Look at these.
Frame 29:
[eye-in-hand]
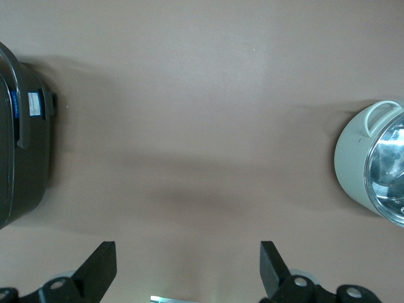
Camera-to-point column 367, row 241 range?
606 mm
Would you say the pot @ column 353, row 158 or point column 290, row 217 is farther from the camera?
Point column 290, row 217
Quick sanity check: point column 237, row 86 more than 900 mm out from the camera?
Nope
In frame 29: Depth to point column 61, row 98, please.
557 mm
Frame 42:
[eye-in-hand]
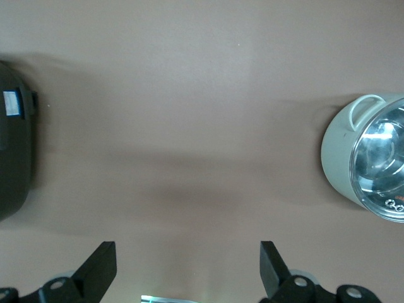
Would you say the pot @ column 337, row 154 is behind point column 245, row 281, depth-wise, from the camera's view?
Nope
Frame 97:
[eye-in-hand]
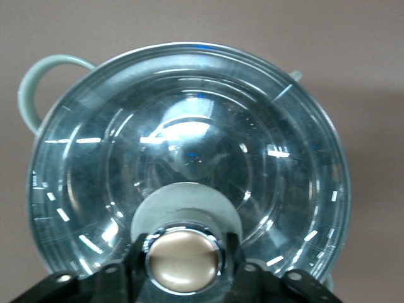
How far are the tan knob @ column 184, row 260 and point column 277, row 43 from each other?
270 mm
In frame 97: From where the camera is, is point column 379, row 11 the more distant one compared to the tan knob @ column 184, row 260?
Yep
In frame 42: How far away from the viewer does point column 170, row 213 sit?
598 mm
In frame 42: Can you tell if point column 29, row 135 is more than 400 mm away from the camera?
Yep
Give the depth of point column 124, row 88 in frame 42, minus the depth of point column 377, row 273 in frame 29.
-84 mm
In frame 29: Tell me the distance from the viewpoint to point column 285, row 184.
584 mm
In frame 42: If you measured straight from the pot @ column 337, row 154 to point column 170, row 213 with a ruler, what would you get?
396 mm
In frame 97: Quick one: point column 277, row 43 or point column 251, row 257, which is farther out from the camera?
Point column 277, row 43
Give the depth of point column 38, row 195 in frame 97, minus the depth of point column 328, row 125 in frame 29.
-370 mm
